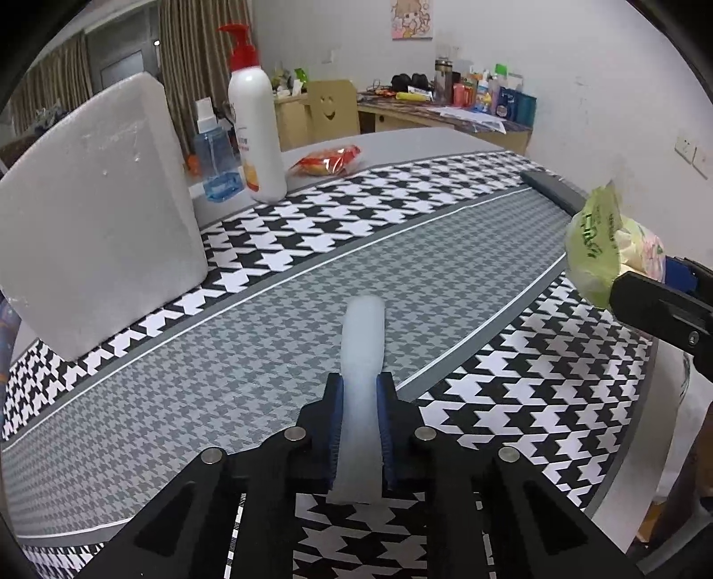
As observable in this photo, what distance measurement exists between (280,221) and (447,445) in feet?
0.745

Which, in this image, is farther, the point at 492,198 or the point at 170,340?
the point at 492,198

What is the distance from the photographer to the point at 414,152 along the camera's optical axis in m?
0.366

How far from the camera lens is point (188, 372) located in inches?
5.45

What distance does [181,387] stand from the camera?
132 millimetres

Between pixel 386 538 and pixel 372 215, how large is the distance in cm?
23.5

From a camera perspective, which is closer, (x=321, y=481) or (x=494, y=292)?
(x=321, y=481)

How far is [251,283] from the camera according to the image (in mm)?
184

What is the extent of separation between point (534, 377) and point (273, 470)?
0.141 metres

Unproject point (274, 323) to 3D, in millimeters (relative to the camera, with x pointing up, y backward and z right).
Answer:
(-8, -161, -51)

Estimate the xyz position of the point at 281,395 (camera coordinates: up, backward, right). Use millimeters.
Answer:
(-43, -131, -39)

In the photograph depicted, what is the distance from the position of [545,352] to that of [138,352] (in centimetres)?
27.1

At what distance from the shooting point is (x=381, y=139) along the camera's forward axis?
0.410m

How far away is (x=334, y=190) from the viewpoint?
0.274m

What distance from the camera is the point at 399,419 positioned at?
8.7 cm

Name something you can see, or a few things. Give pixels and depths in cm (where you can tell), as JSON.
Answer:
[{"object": "pale translucent soft stick", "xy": [363, 356], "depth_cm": 13.3}, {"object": "pump bottle", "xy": [256, 120], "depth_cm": 19.1}, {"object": "white foam block", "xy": [94, 209]}, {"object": "houndstooth tablecloth", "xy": [276, 348], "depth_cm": 15.0}]

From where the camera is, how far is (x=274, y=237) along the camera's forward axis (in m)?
0.220

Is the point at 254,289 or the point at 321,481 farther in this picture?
the point at 254,289
